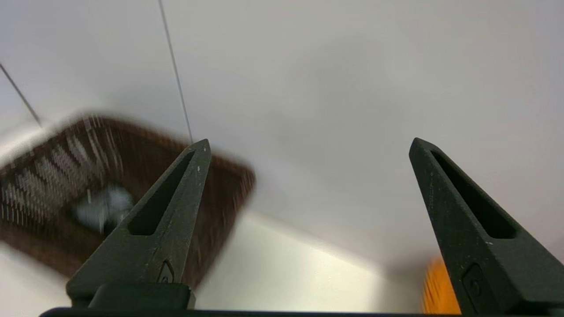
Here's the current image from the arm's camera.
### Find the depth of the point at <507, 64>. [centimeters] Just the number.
21.5

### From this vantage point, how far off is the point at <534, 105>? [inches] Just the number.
8.7

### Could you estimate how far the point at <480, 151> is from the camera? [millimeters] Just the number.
257

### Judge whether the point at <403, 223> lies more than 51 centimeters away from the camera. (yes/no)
No.

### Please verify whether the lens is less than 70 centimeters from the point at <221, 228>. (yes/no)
Yes.

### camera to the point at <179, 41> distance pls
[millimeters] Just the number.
325

